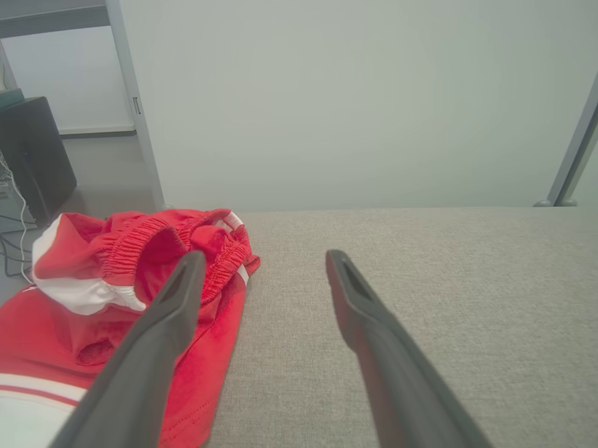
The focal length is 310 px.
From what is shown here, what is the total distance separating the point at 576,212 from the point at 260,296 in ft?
1.563

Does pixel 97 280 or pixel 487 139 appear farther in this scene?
pixel 487 139

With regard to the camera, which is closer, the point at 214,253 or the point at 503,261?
the point at 214,253

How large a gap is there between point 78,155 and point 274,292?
7.665ft

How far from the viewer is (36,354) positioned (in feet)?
0.670

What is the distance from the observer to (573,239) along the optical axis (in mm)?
396

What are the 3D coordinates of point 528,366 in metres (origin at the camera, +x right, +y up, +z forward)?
(0.167, -0.104, 0.238)

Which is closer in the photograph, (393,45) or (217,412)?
(217,412)

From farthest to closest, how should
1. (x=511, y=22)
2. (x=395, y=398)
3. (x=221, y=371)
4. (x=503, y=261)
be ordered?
(x=511, y=22) → (x=503, y=261) → (x=221, y=371) → (x=395, y=398)

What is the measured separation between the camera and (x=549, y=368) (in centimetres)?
23.7

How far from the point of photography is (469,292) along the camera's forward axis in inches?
11.88

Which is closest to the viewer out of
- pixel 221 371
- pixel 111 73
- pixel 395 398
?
pixel 395 398

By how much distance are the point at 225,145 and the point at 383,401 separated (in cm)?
67.3

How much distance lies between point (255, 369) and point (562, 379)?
0.719ft

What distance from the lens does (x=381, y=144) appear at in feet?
2.276

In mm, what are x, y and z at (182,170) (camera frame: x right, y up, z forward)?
(-276, 127, 703)

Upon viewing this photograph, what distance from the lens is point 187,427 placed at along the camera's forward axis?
7.20 inches

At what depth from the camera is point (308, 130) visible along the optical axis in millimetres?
669

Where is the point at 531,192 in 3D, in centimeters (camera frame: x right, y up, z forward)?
(55.0, 7.5, 77.4)

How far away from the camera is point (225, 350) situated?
0.761 ft

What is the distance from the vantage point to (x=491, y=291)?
11.91 inches

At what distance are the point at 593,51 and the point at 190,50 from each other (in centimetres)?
79.3

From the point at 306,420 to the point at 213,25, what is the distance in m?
0.628
